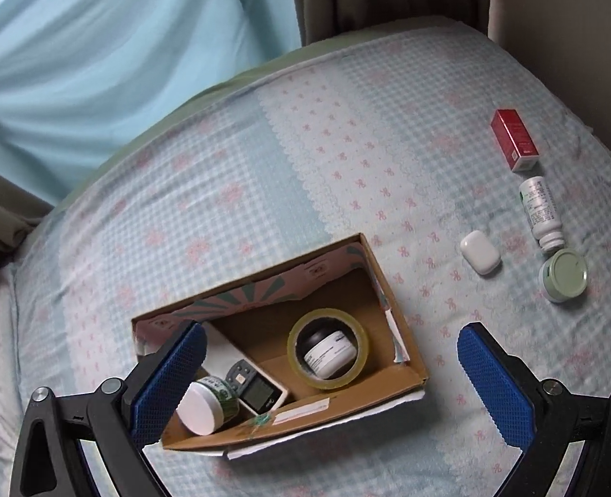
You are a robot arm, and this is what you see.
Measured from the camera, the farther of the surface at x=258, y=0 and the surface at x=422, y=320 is the surface at x=258, y=0.
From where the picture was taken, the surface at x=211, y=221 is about 48.4 centimetres away.
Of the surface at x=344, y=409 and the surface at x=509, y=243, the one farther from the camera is the surface at x=509, y=243.
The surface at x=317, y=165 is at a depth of 47.3 centimetres.
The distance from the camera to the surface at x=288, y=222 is 44.9 centimetres.
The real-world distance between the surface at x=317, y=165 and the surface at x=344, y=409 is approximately 36.1 centimetres.
